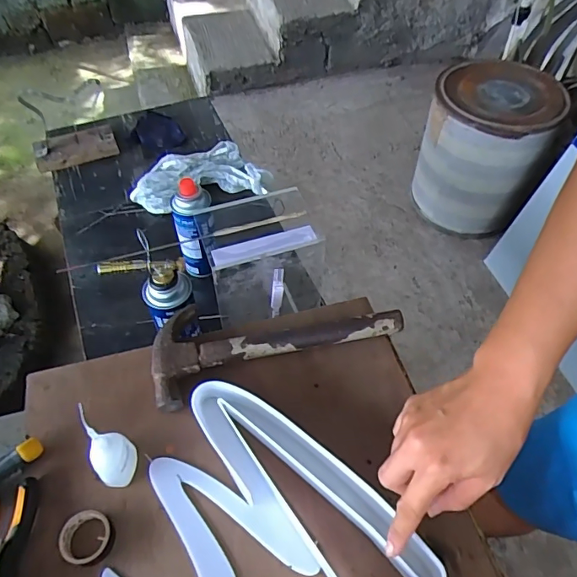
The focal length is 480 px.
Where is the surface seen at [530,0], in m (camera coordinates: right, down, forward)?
(0.813, -0.969, 1.598)

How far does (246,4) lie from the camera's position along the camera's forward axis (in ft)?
8.27

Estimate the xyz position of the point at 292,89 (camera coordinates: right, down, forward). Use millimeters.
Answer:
(18, -953, 2281)

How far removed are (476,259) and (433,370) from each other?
1.578 feet

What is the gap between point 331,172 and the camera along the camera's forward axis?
190.0 centimetres

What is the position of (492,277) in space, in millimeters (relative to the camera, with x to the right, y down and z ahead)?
(672, -35, 1569)

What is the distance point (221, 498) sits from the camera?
0.47 m

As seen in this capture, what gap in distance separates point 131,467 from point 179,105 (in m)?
0.93

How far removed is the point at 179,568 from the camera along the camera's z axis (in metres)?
0.44

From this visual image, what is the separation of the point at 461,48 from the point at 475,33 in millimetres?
88

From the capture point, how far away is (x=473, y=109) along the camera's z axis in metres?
1.47

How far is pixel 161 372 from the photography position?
1.710ft

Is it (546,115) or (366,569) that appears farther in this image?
(546,115)

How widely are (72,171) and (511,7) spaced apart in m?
2.17

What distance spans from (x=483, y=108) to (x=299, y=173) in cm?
73.7

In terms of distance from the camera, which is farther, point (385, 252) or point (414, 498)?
point (385, 252)

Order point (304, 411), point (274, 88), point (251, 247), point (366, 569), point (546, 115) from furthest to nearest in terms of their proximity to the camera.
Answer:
point (274, 88) → point (546, 115) → point (251, 247) → point (304, 411) → point (366, 569)

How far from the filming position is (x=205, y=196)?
772 millimetres

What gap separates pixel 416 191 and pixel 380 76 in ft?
2.96

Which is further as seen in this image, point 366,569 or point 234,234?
point 234,234

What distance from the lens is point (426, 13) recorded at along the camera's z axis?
2.24 meters

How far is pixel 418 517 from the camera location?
38.5 centimetres

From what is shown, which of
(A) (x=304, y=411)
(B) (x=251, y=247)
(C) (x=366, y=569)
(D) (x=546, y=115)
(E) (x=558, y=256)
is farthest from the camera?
(D) (x=546, y=115)
